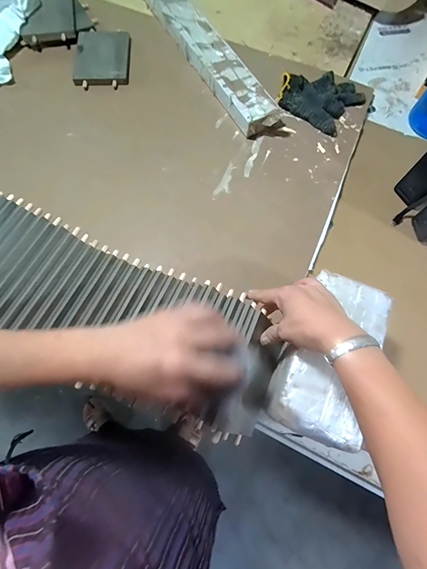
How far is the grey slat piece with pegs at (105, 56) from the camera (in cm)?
64.8
